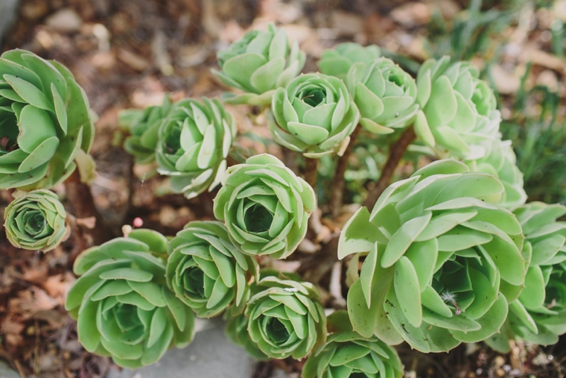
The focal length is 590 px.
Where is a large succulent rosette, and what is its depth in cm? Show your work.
Pixel: (435, 260)
Endpoints: (381, 338), (491, 177)
Size in pixels = √((491 − 381)² + (338 − 177)²) = 195 px
Physical size ≈ 13.7 cm
Distance = focal length × physical size / size in pixels = 590 × 13.7 / 195 = 41.5 cm
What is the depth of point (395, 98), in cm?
46.3
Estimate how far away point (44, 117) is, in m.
0.452
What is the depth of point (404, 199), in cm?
41.9
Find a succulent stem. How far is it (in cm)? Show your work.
Pixel: (340, 174)
Endpoints: (332, 217), (357, 124)
Size in pixels = √((357 − 332)² + (217 − 124)²) = 96 px
Physical size ≈ 9.3 cm
Distance = focal length × physical size / size in pixels = 590 × 9.3 / 96 = 57.2 cm
